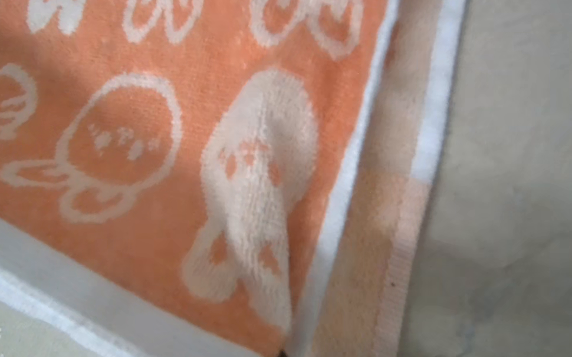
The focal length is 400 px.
Compare the depth of the surface at <187, 5> and the surface at <431, 336>; which is closer to the camera?
=> surface at <431, 336>
Tell me the distance between the camera and the surface at <187, 42>. (in mm) Leave out the unit.
=> 135
Find the distance between the surface at <79, 146> and the camera. (in mm) Leave out the unit.
=> 133
